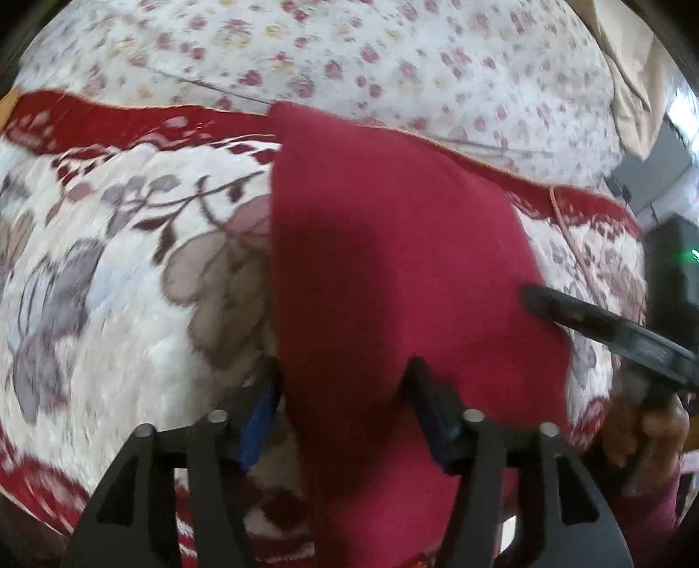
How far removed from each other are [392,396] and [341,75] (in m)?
0.387

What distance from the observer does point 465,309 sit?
0.126 meters

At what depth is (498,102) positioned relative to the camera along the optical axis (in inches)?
13.09

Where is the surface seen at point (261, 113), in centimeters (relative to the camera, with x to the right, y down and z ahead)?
(-11.8, -25.0, 30.1)

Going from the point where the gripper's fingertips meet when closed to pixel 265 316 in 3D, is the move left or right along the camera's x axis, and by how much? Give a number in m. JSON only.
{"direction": "left", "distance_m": 0.046}

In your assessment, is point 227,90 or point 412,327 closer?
point 412,327

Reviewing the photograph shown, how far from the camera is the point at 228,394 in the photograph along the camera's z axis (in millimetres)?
124

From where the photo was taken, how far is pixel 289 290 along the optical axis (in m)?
0.109

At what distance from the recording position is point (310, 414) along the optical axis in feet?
0.324

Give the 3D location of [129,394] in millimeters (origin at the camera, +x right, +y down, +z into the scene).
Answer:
(-119, 56, 104)

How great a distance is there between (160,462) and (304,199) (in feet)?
0.379

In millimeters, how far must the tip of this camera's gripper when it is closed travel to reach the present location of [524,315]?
112

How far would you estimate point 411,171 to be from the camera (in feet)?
0.454

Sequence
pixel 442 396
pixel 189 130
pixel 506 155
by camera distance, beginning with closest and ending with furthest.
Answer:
pixel 442 396, pixel 189 130, pixel 506 155

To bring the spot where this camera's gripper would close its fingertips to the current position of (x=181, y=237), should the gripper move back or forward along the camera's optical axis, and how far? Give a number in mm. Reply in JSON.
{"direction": "forward", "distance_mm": 25}

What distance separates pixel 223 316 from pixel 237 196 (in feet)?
0.330

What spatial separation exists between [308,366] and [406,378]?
4.0 centimetres

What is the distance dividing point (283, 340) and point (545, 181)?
64.2 cm

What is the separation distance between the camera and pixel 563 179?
441 mm

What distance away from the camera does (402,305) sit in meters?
0.112

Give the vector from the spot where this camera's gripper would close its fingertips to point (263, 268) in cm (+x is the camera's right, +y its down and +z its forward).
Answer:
(-5.1, -5.0, 3.1)

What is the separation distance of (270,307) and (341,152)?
94 millimetres

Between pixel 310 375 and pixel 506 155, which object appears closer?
pixel 310 375

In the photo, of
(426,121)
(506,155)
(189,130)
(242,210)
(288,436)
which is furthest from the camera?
(506,155)

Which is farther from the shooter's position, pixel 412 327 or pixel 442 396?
pixel 412 327

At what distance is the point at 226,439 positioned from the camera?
6.5 cm

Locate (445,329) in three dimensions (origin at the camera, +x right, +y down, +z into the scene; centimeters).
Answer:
(4.7, 1.7, 12.0)
